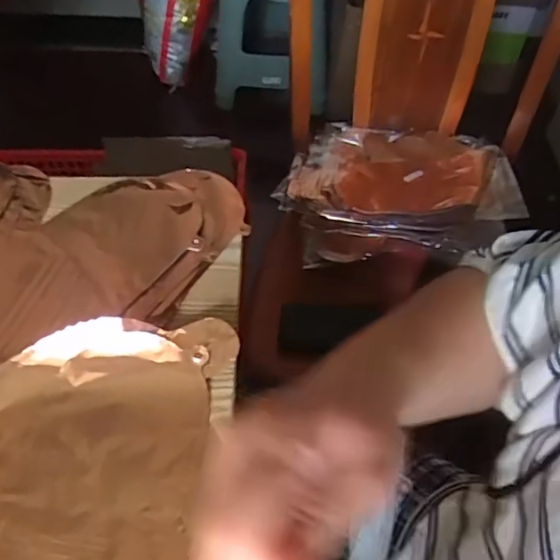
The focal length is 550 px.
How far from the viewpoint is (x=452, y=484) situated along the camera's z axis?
0.53 metres

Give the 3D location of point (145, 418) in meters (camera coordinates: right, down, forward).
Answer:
(-0.091, 0.094, 0.376)

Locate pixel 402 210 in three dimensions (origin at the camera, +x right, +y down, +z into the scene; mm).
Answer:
(186, -106, 844)

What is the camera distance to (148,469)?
0.36 m

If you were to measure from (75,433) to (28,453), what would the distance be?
3.1 cm

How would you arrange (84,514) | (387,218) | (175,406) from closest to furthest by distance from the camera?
(84,514), (175,406), (387,218)

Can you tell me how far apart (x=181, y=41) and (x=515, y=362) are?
6.749ft

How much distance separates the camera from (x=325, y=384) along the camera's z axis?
260 mm

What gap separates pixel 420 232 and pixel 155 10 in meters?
1.62

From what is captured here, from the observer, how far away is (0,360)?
1.332 feet

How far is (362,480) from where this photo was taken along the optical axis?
20.5 cm

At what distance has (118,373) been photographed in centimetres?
38.6

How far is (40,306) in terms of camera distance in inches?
17.37

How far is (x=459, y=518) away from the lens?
1.254 ft

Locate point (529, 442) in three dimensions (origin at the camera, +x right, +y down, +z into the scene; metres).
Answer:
(0.145, 0.094, 0.321)

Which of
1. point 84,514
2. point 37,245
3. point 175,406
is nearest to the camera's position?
point 84,514

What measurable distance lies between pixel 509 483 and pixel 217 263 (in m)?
0.27

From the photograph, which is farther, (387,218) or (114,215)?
(387,218)

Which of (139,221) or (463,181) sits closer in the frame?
(139,221)

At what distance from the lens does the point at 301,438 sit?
198 mm

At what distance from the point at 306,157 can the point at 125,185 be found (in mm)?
491

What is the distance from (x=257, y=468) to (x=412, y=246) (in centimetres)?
68.5

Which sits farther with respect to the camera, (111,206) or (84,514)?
(111,206)
